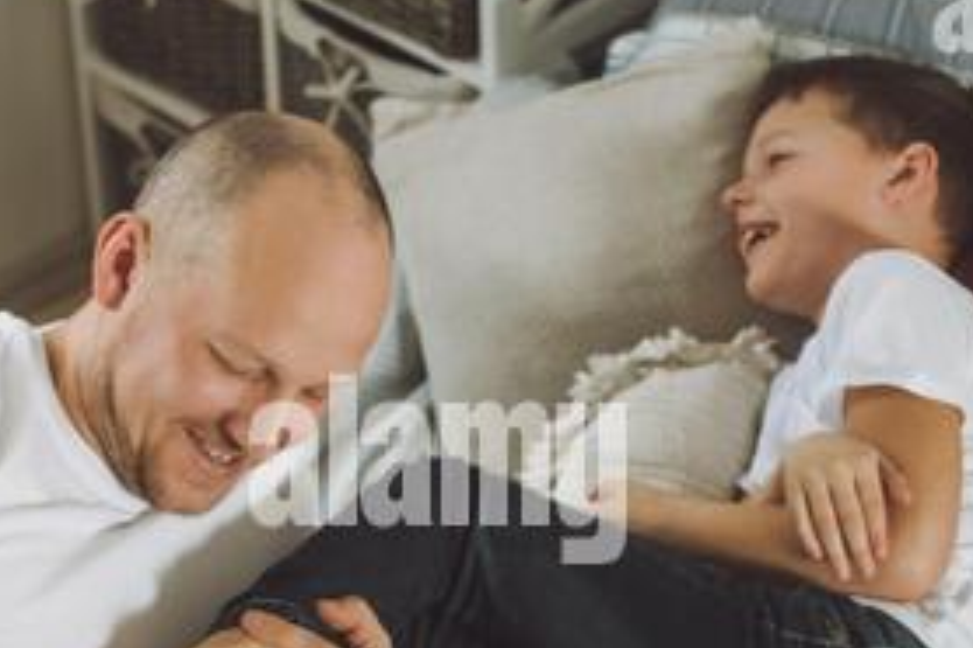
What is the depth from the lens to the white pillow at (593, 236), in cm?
146.3
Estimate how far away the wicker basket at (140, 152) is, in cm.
205.7
